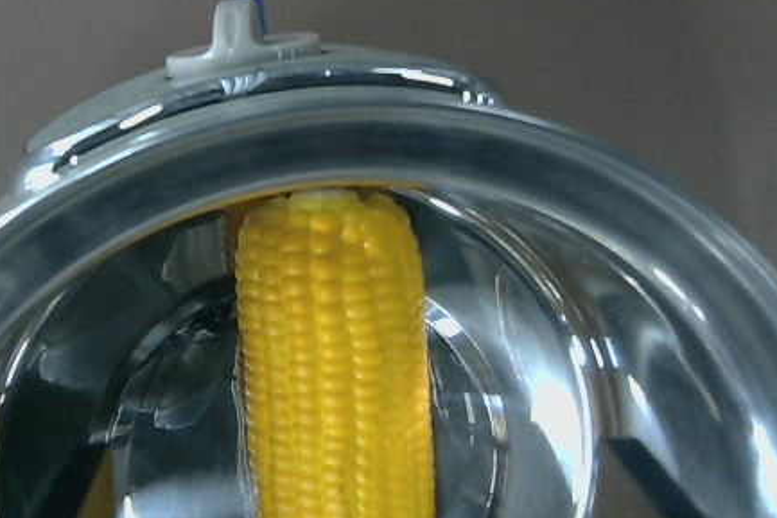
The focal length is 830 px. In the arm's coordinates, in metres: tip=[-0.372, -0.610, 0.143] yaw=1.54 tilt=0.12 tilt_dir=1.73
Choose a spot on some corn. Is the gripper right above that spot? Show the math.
Corn: at (332, 323)
Going straight down, the gripper lands at: (309, 377)
Error right in the image ≈ 0.006 m
Error up in the image ≈ 0.014 m
Image right, in the arm's axes = (cos(yaw), sin(yaw)) = (cos(1.54), sin(1.54)) = (0.031, 1.000)
Image up, in the arm's axes = (-sin(yaw), cos(yaw)) = (-1.000, 0.031)
Move = error right × image right + error up × image up = 0.006 × (0.031, 1.000) + 0.014 × (-1.000, 0.031) = (-0.014, 0.006) m
Goal = tip + move = (-0.372, -0.610) + (-0.014, 0.006) = (-0.386, -0.604) m
Distance to move = √((-0.014)² + 0.006²) = 0.015 m
Lined up (within 0.02 m)? 0.015 < 0.02, so yes
